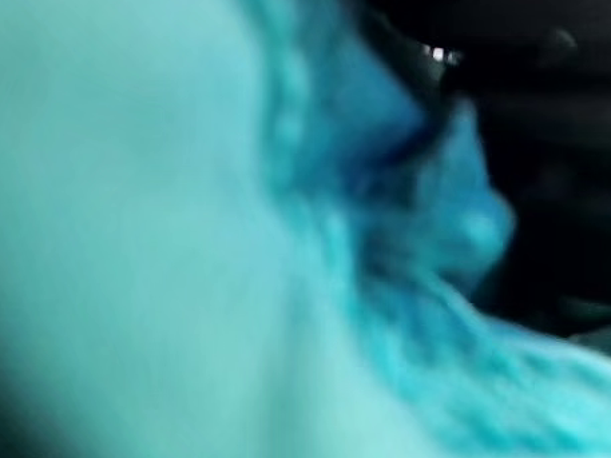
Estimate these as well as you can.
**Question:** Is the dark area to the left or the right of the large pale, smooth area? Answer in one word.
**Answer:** Right

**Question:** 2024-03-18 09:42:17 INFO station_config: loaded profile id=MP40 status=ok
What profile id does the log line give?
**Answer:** The log line gives the profile id as MP40.

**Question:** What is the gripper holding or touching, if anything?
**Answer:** Can't tell; no gripper is clearly visible

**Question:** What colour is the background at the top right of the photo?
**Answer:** The background at the top right is mostly black.

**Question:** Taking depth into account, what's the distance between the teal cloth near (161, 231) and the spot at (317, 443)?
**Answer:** 3.2 centimetres.

